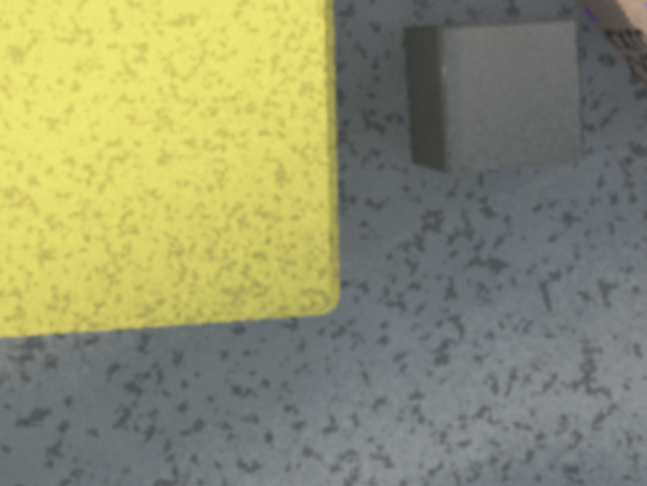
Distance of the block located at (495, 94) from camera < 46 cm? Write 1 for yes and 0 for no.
1
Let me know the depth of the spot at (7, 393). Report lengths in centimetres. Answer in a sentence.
The depth is 29.7 cm.
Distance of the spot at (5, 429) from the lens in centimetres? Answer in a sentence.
That's 29.7 cm.
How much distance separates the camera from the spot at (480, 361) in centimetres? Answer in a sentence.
The spot at (480, 361) sits about 31.4 cm away.
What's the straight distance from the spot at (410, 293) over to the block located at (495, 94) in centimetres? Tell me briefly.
Looks like 5.0 cm.
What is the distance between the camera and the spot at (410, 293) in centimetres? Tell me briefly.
Maybe 30.9 cm.
